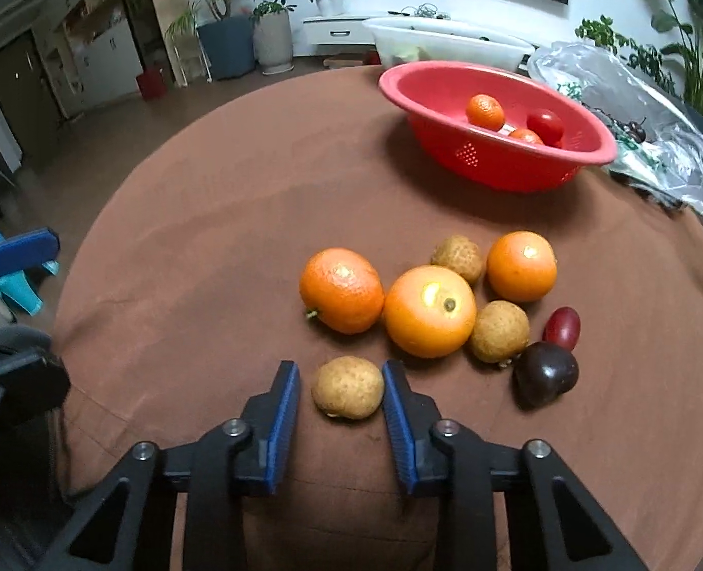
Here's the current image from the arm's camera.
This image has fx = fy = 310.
the spot at pixel (146, 62) or the red colander at (445, 78) in front: the red colander at (445, 78)
the spot at pixel (553, 347)–the dark plum at (546, 373) distance: 0.014 m
small red fruit (x, y): (562, 327)
small tan round fruit in view: yes
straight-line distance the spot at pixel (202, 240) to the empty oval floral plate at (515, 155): not visible
